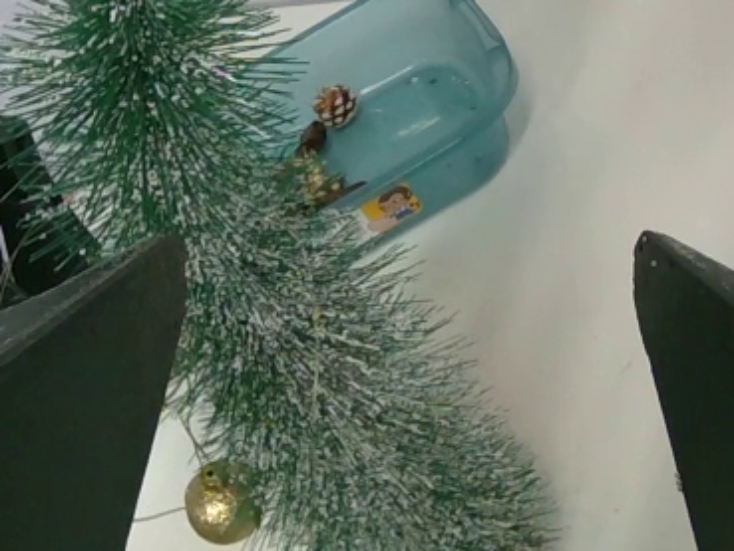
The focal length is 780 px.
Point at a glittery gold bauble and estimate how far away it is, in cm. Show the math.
Location: (225, 516)
Endpoints: (201, 472), (238, 542)
Size in the image = sqrt((238 - 201)^2 + (542 - 472)^2) = 79 px
Actual size: about 3.6 cm
Depth = focal length * actual size / size in the image = 780 * 3.6 / 79 = 35.5 cm
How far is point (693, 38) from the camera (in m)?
0.652
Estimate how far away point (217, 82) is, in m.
0.191
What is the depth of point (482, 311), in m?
0.568
